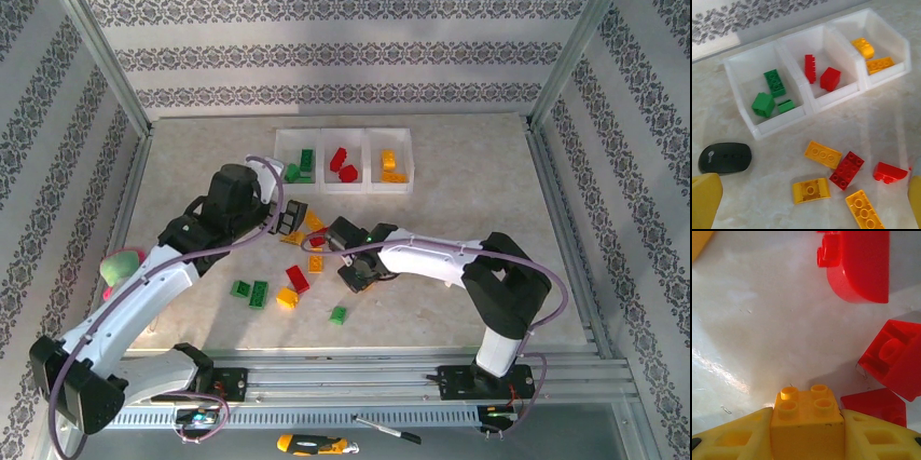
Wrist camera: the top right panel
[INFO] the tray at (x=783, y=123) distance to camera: 0.353 m
